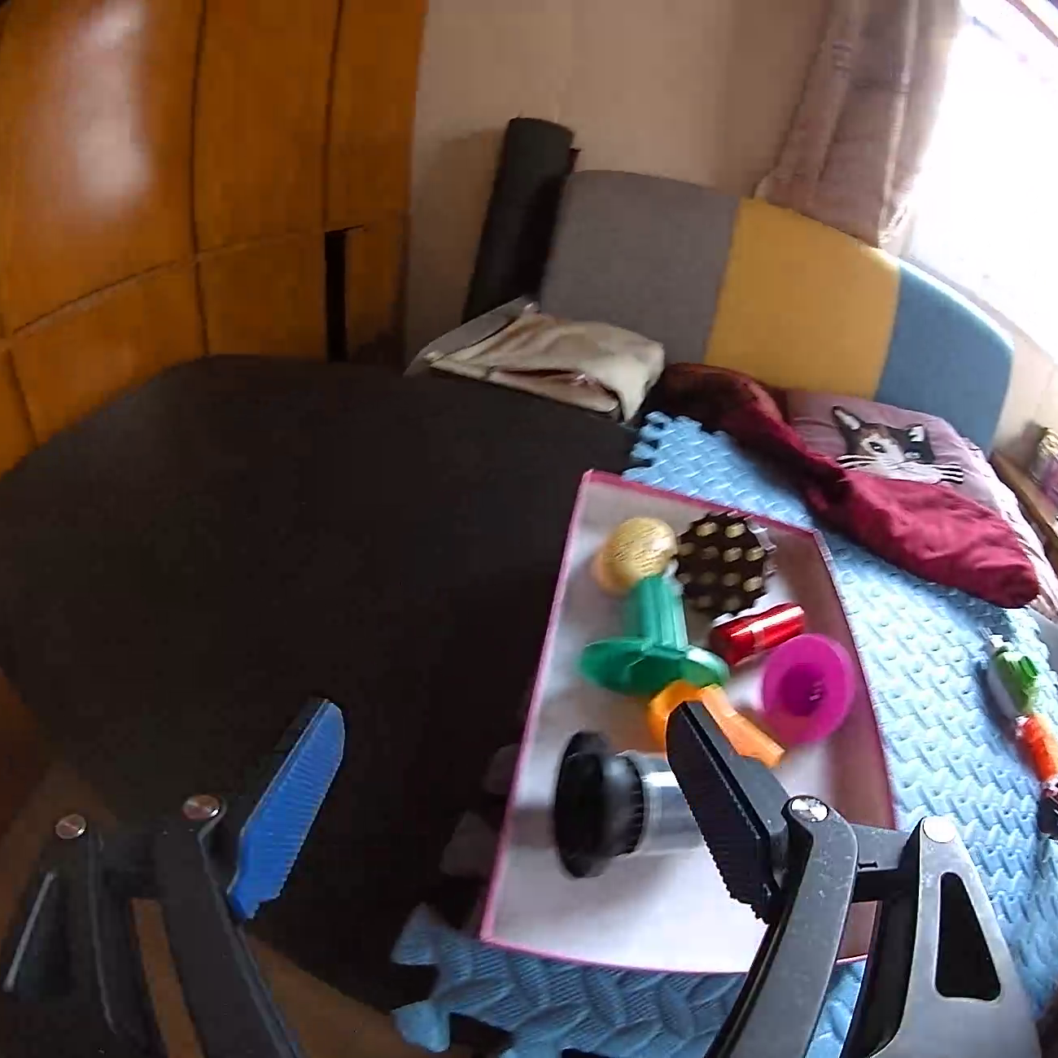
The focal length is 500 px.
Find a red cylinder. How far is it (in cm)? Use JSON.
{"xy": [740, 637], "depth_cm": 24.9}
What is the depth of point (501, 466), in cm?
43.5
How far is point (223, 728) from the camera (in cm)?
23.2
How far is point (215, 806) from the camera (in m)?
0.070
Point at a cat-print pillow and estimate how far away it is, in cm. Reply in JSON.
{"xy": [866, 435], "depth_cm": 68.9}
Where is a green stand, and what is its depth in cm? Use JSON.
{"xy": [653, 652], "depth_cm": 22.3}
